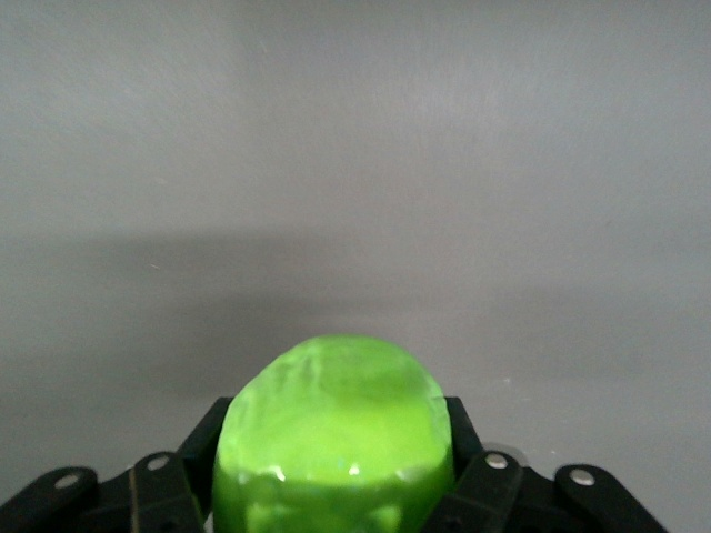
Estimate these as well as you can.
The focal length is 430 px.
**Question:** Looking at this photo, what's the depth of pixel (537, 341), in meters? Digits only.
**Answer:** 0.339

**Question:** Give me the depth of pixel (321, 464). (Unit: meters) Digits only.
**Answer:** 0.105

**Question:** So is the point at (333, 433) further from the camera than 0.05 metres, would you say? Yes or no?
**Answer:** Yes

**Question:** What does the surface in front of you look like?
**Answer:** Plain, smooth and grey

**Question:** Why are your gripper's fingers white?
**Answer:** They aren't white; the fingers in view are black.

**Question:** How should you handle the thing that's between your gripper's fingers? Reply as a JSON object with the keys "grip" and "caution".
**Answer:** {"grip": "gentle but steady, with a finger on each side", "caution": "its surface looks smooth and shiny, so it may slip; avoid squeezing too hard"}

